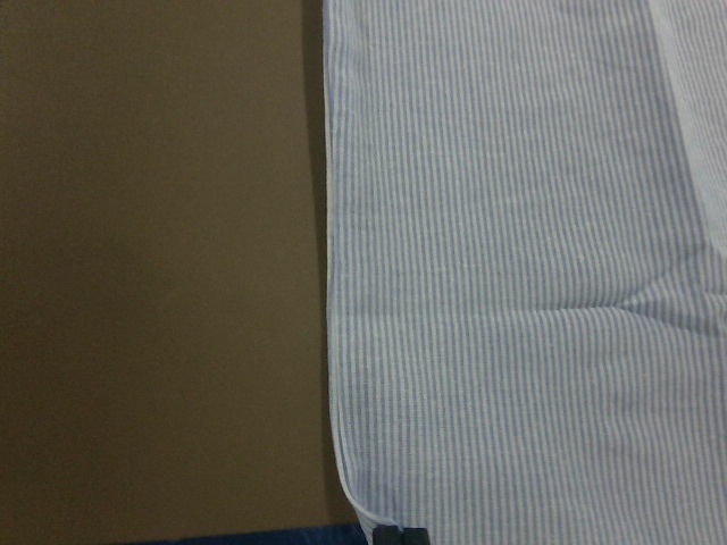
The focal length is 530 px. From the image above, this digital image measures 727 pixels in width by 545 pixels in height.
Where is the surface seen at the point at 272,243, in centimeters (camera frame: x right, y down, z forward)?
(-3.1, -1.1, 17.8)

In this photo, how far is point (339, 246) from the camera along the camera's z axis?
17.9 centimetres

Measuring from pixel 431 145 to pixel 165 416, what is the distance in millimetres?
128

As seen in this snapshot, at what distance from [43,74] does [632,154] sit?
21.5 cm

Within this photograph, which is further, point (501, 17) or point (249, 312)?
point (501, 17)

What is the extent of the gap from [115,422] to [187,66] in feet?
0.411

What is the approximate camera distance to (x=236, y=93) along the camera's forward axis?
19.1 cm

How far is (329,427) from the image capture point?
0.165 m

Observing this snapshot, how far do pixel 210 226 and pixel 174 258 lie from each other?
0.62 inches

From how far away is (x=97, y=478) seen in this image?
0.511 ft

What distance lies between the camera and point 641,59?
0.203 meters

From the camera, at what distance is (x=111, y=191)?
178 mm

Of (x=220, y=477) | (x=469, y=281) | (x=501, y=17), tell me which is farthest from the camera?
(x=501, y=17)

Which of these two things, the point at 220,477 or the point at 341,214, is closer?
the point at 220,477

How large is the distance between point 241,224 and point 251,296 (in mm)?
25

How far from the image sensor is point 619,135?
198mm

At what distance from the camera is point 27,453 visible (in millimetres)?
156

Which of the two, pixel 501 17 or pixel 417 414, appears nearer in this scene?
pixel 417 414

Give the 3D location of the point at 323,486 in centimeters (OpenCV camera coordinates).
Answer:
(-1.2, 6.4, 16.1)

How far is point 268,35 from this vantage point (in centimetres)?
19.8

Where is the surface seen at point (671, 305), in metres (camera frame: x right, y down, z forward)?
(0.106, 0.010, 0.182)

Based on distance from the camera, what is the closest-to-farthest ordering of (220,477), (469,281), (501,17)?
1. (220,477)
2. (469,281)
3. (501,17)

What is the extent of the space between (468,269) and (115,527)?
0.442 feet
